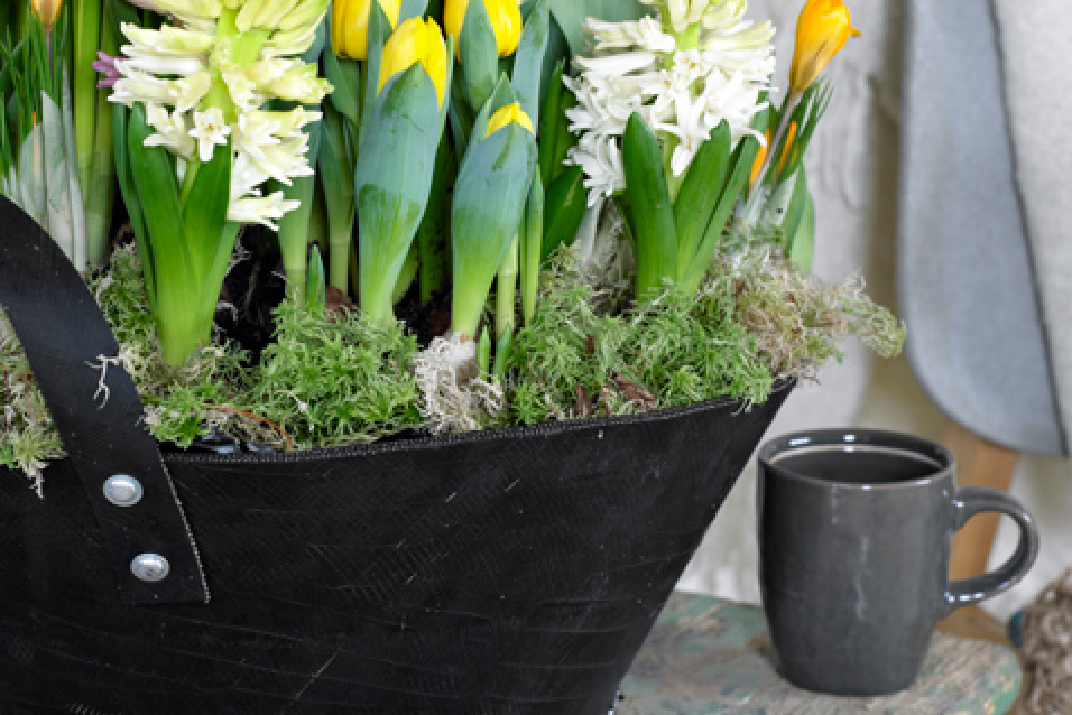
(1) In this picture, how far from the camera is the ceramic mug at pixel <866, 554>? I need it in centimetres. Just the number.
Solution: 102.4
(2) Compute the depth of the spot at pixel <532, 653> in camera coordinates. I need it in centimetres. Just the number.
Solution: 91.8
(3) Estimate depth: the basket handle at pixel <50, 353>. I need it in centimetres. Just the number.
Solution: 83.7
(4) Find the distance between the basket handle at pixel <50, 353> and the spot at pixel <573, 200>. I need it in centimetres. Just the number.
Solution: 22.6
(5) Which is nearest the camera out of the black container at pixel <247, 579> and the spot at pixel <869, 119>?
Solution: black container at pixel <247, 579>
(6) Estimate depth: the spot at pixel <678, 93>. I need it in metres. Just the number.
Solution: 0.908
